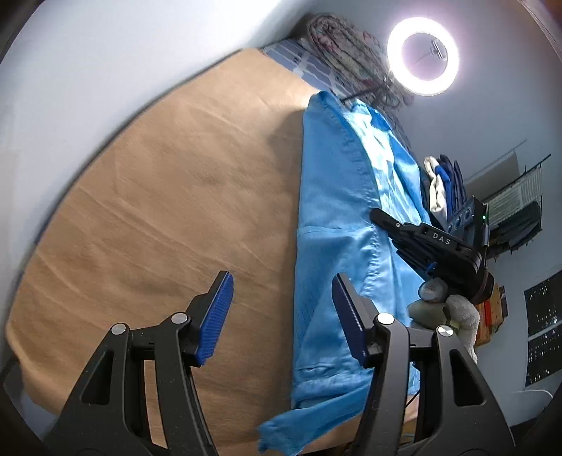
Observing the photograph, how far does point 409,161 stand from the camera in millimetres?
599

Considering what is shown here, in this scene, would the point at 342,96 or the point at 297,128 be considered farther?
the point at 342,96

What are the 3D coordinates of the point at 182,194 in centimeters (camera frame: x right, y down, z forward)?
(-9.9, -2.9, 20.1)

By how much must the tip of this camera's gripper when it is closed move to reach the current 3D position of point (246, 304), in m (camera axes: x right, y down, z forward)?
(-0.032, 0.040, 0.057)

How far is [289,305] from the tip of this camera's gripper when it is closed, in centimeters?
9.6

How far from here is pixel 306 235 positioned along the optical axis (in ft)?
0.816

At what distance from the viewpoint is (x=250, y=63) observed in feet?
1.326

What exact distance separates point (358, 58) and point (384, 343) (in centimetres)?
130.1

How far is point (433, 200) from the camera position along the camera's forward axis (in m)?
0.588

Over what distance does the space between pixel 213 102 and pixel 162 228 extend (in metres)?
0.210

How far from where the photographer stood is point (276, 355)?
0.181 metres

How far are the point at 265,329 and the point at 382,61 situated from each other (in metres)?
1.309

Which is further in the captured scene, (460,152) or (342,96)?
(460,152)

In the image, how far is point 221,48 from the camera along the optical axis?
334 mm

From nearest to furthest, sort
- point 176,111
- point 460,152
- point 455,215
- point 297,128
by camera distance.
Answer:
point 176,111 → point 297,128 → point 455,215 → point 460,152

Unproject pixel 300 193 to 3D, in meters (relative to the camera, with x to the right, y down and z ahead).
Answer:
(0.026, -0.039, 0.287)

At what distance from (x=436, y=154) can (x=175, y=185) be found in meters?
2.208

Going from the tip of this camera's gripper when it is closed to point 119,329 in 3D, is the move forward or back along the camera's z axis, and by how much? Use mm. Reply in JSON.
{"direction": "back", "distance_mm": 71}

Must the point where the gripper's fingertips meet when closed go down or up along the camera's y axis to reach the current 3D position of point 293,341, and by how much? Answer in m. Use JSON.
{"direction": "down", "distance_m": 0.085}

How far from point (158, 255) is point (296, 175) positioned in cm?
21.2

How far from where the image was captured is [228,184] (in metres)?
0.234

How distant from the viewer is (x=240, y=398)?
143mm

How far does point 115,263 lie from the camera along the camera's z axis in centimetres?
14.1

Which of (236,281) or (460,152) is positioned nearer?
(236,281)

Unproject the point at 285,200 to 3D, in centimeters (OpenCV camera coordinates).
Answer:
(0.5, -2.8, 27.0)

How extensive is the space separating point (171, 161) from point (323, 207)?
0.190 meters

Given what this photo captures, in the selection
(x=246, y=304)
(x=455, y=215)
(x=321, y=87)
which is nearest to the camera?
(x=246, y=304)
